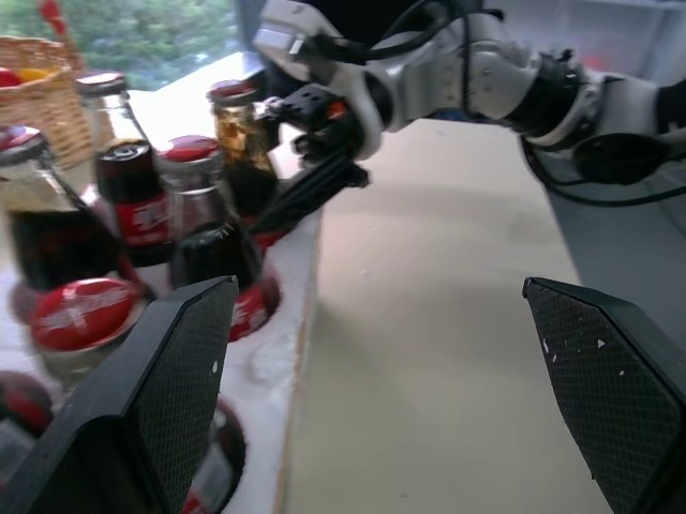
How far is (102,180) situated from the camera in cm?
24.9

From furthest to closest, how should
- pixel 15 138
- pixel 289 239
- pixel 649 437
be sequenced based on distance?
1. pixel 289 239
2. pixel 15 138
3. pixel 649 437

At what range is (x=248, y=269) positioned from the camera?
0.667 ft

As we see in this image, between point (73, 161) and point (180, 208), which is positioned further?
point (73, 161)

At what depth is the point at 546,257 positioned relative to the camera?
404 mm

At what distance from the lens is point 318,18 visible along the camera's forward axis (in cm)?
24.6

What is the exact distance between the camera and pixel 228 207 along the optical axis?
19.1 cm

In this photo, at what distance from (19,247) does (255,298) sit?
107mm

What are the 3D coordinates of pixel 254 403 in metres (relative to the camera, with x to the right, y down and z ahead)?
(-0.037, 0.061, 0.177)

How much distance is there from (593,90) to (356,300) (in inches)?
9.45

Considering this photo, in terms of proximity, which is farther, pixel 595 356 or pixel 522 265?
pixel 522 265

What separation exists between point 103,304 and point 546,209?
46.9 centimetres

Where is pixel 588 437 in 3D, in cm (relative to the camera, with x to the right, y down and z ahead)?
(4.5, 3.3, 7.7)

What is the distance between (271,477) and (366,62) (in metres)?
0.248

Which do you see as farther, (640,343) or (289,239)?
(289,239)

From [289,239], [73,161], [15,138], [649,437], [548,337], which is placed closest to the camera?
[649,437]

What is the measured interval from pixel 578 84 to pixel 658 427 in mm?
321

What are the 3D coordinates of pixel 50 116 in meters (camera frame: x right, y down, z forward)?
(-0.314, -0.154, 0.451)

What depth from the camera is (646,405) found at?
63 millimetres

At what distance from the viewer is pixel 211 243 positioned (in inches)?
7.39

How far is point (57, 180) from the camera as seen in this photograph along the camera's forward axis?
0.624 feet

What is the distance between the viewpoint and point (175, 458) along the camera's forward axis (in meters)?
0.067

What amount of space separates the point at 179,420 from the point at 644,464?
0.072m
